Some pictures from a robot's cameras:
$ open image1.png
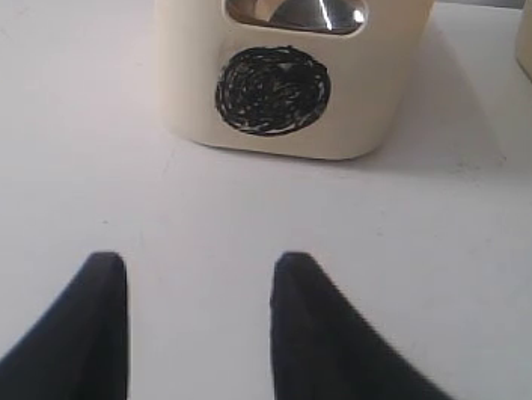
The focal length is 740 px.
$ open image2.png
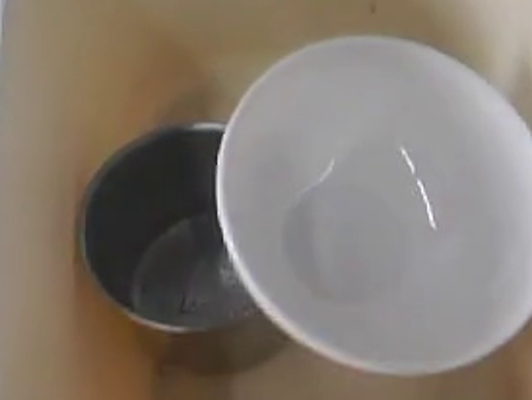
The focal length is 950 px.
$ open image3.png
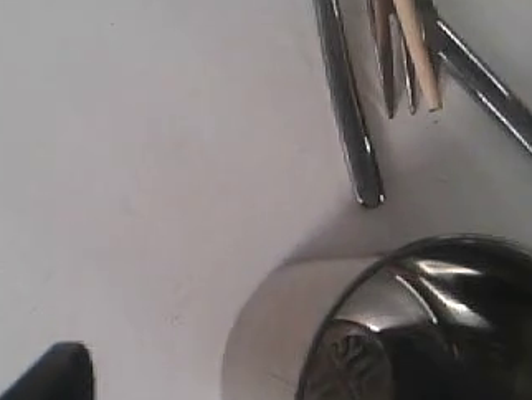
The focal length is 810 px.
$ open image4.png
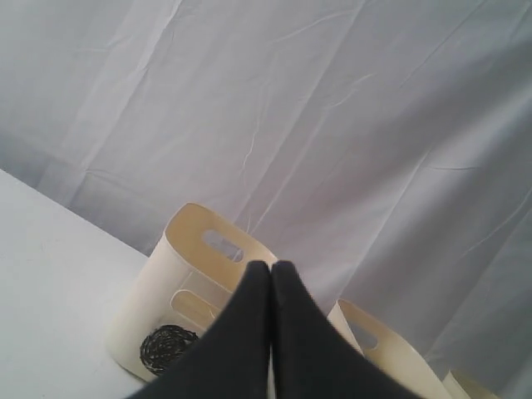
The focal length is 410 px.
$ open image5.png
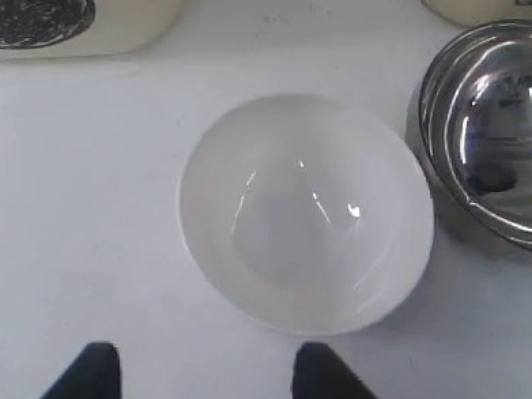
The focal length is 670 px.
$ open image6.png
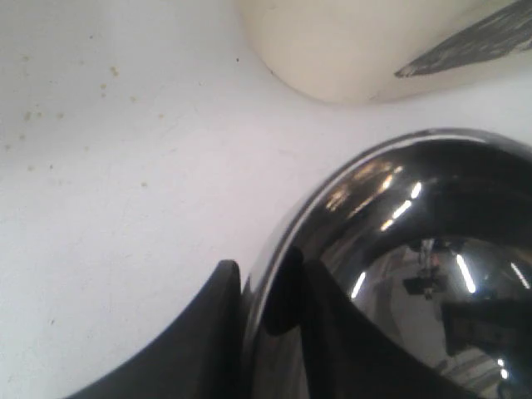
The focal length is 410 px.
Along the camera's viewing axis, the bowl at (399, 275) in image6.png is 136 mm out.
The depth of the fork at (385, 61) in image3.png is 264 mm.
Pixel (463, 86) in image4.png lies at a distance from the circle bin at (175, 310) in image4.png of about 643 mm.
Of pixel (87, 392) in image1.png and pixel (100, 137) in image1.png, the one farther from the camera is pixel (100, 137) in image1.png.
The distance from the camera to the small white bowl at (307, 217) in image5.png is 344 mm.
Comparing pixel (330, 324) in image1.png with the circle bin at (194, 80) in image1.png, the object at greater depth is the circle bin at (194, 80) in image1.png.
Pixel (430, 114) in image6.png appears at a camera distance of 182 mm.
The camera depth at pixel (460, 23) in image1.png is 692 mm.
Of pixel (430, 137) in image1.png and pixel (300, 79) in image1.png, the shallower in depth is pixel (300, 79) in image1.png.
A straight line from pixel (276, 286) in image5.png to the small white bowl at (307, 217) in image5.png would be 41 mm long.
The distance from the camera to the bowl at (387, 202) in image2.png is 322 mm.
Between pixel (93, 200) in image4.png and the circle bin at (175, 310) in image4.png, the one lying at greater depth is pixel (93, 200) in image4.png.
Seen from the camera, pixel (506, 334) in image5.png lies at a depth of 342 mm.
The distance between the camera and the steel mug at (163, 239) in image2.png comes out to 418 mm.
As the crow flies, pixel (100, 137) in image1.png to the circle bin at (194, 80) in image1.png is 76 mm.
